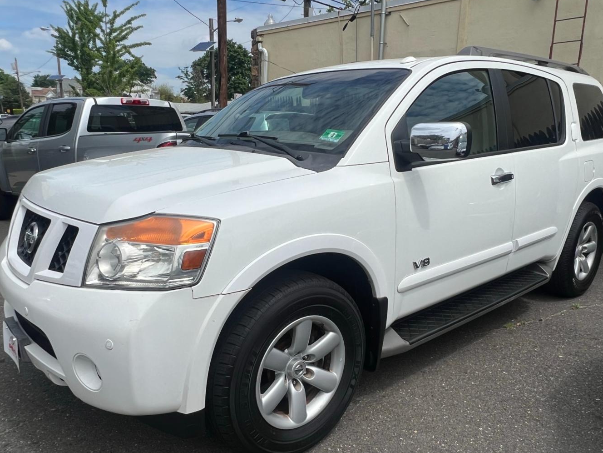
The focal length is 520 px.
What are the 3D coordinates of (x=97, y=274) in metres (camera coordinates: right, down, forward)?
(-0.75, 0.18, 1.92)

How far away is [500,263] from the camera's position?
132 inches

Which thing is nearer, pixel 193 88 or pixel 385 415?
pixel 385 415

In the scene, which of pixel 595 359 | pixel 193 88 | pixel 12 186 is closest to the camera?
pixel 595 359

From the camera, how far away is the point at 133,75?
65.0ft

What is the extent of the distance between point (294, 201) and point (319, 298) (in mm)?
437

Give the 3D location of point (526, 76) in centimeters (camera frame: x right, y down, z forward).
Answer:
(159, -106, 366)

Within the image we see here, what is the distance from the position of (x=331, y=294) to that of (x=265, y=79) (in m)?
13.0

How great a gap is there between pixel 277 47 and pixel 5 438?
13119mm

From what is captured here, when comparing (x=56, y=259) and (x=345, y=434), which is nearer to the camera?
(x=56, y=259)

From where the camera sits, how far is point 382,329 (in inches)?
103

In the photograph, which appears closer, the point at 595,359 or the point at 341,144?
the point at 341,144

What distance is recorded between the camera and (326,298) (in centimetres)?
229

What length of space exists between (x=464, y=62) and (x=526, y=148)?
0.77m

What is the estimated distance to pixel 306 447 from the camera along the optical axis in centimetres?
237

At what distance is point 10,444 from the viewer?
2424mm

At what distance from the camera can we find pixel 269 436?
219 cm

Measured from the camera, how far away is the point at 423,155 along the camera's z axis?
274cm

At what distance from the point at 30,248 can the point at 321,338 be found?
137 centimetres

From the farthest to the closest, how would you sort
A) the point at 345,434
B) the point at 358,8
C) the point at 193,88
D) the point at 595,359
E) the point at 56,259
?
the point at 193,88, the point at 358,8, the point at 595,359, the point at 345,434, the point at 56,259

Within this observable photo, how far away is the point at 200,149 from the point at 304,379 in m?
1.42

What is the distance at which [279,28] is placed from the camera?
14.0 m

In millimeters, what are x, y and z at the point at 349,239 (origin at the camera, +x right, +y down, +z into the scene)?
(218, 61, 2366)
